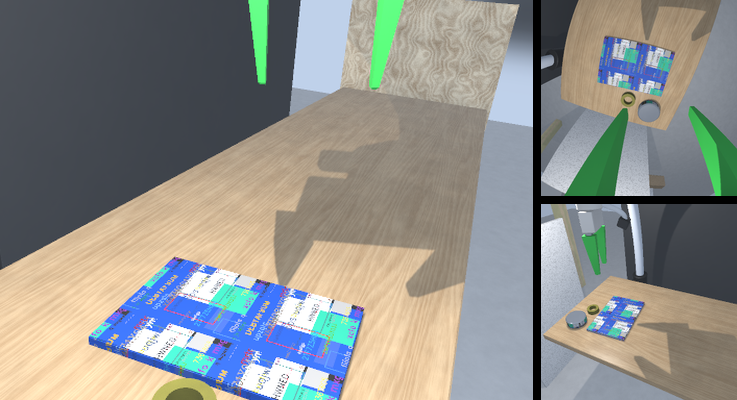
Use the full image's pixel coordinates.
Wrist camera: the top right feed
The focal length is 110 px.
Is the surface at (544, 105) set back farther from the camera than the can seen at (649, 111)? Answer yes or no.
yes
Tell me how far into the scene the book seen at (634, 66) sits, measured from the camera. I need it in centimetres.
37.6 centimetres
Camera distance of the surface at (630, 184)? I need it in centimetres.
46.0 centimetres
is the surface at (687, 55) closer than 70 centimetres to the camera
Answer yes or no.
yes
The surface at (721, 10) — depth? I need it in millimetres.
703 millimetres
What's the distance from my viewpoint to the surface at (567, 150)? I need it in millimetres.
515 millimetres
